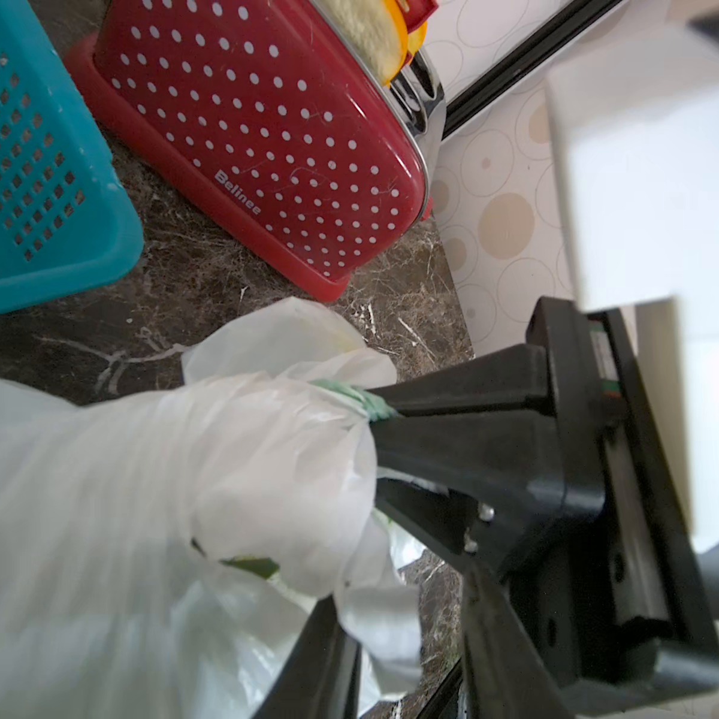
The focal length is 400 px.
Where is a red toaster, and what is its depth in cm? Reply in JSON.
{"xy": [232, 88], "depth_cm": 28.7}
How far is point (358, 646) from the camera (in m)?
0.08
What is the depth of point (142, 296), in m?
0.32
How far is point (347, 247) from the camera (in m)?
0.39
